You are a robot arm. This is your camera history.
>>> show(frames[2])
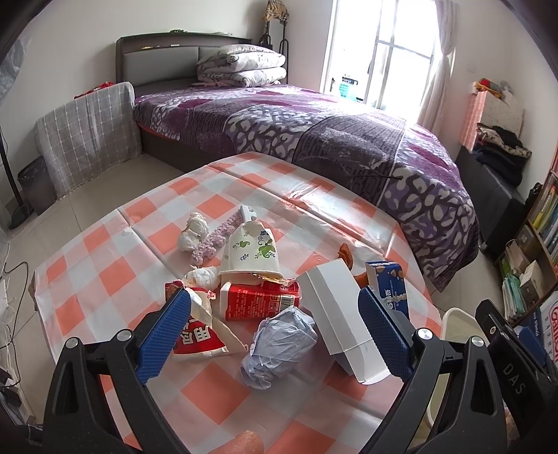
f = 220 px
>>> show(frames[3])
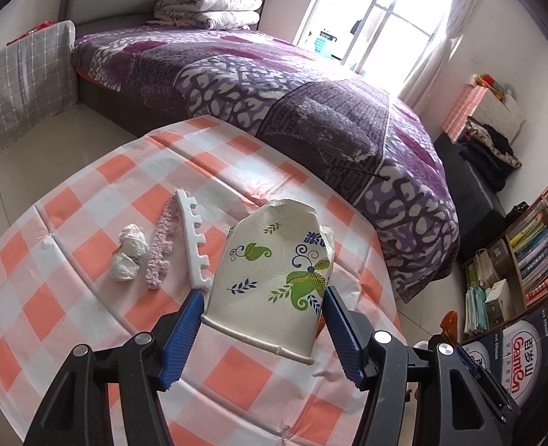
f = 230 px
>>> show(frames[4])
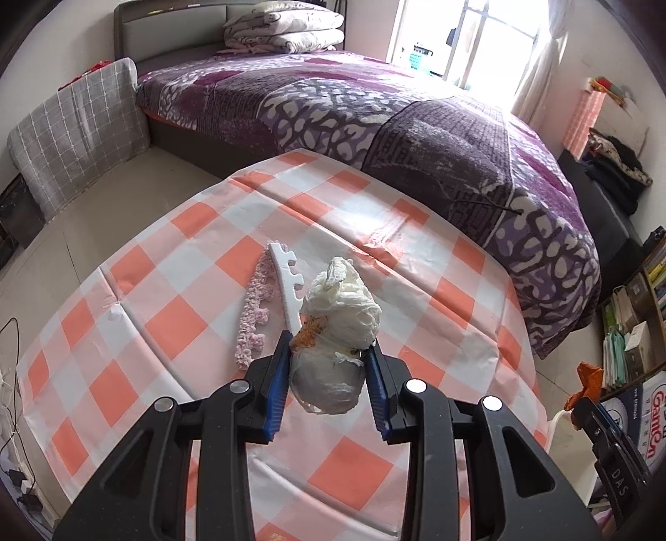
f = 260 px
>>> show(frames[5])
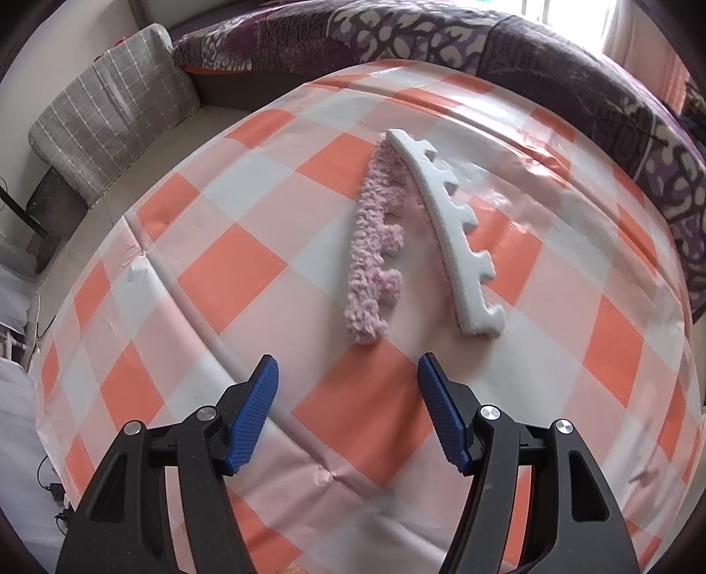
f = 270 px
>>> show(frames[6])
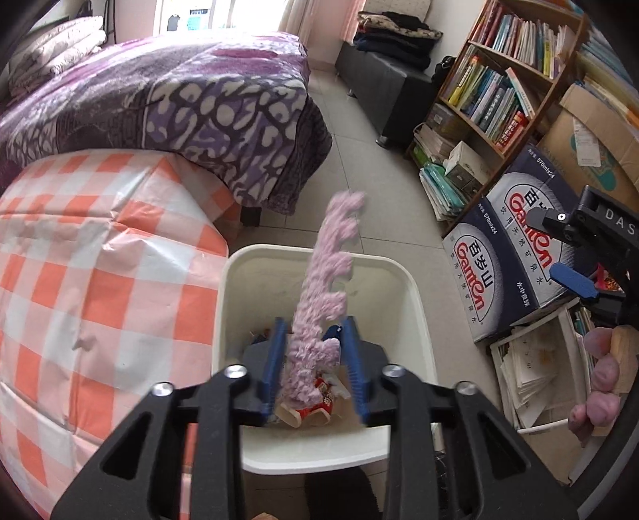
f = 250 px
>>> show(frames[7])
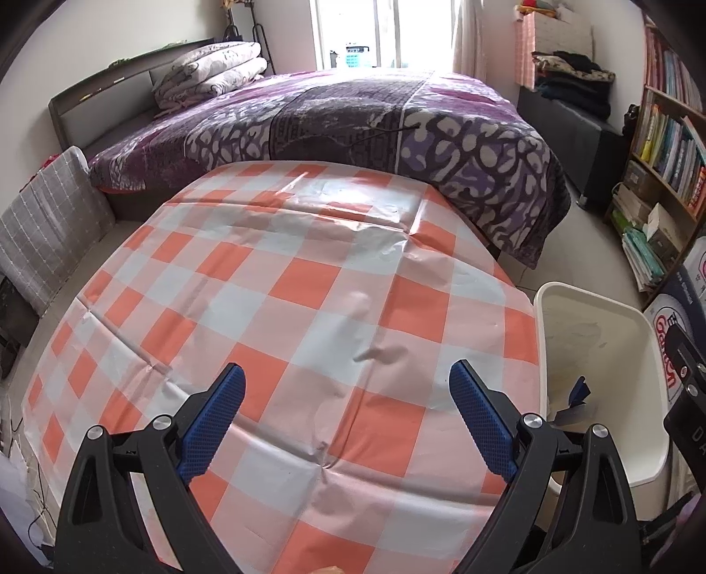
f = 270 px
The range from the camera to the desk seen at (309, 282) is twenty-seven centimetres.
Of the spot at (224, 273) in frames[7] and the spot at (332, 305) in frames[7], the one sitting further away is the spot at (224, 273) in frames[7].
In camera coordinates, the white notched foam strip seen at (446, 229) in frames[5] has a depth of twelve centimetres.
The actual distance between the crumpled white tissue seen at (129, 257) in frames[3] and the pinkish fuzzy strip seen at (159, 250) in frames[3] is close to four centimetres.
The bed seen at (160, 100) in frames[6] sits twenty-nine centimetres from the camera.
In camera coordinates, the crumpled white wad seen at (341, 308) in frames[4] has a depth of ten centimetres.
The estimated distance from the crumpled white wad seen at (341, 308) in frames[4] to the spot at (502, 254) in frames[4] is forty centimetres.
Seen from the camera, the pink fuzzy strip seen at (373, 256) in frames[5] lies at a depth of thirteen centimetres.
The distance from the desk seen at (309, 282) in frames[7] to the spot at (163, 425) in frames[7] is twenty-one centimetres.
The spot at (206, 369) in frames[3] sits twenty centimetres from the camera.
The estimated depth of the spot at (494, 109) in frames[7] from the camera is forty-four centimetres.
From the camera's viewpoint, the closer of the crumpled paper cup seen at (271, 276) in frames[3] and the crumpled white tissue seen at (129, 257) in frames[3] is the crumpled paper cup.
